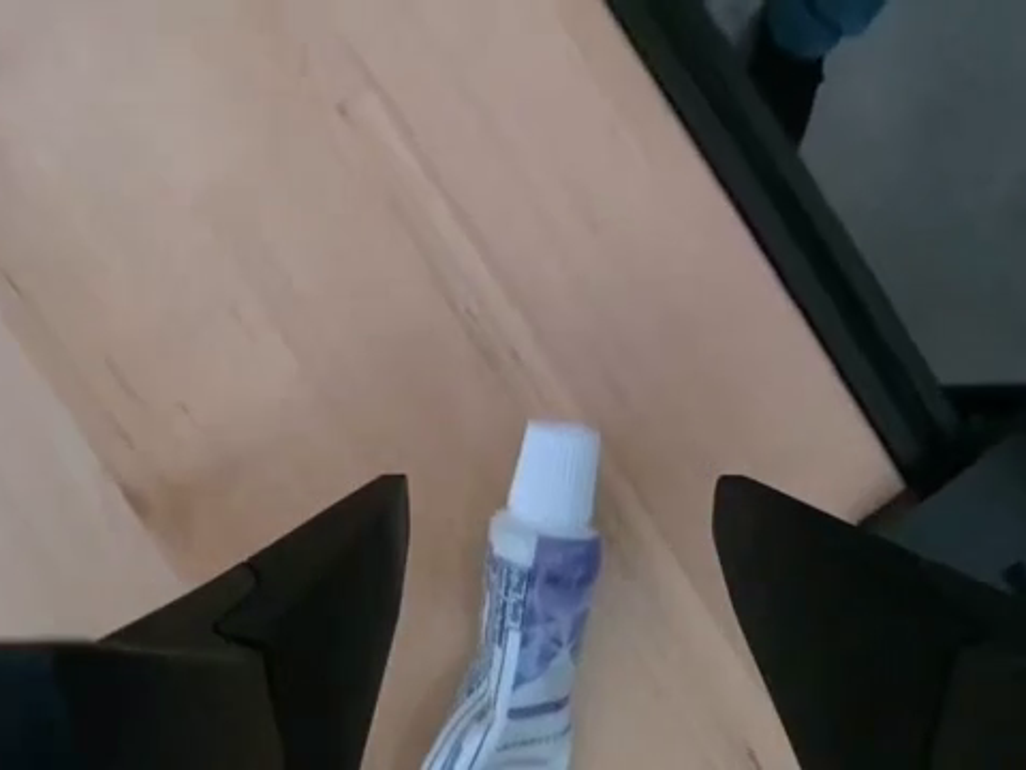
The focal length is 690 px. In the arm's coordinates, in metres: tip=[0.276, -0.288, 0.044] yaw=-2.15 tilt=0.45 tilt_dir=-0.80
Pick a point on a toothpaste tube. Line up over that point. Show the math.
Toothpaste tube: pixel (509, 726)
Where the gripper would land: (544, 502)
Offset right in the picture ≈ -0.007 m
Offset up in the picture ≈ -0.043 m
Picture right, in the arm's axes = (cos(yaw), sin(yaw)) = (cos(-2.15), sin(-2.15)) = (-0.547, -0.837)
Picture up, in the arm's axes = (-sin(yaw), cos(yaw)) = (0.837, -0.547)
Move = offset right × picture right + offset up × picture up = -0.007 × (-0.547, -0.837) + (-0.043) × (0.837, -0.547) = (-0.032, 0.029) m
Target = tip + move = (0.276, -0.288) + (-0.032, 0.029) = (0.244, -0.259) m
Distance to move = √((-0.032)² + 0.029²) = 0.043 m
Lined up already (within 0.02 m)? 0.043 ≥ 0.02, so no
